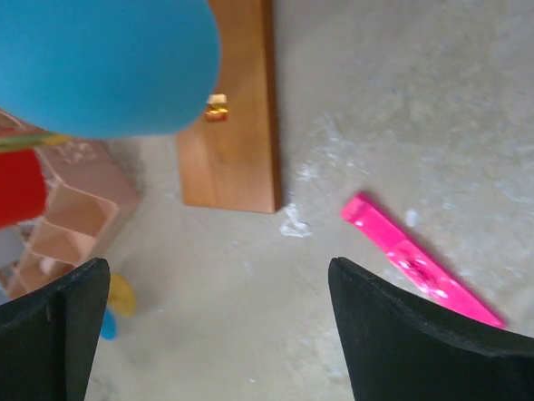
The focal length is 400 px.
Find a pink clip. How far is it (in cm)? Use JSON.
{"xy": [422, 269], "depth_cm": 32.9}
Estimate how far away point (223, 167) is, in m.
0.411
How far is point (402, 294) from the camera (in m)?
0.104
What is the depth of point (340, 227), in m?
0.377
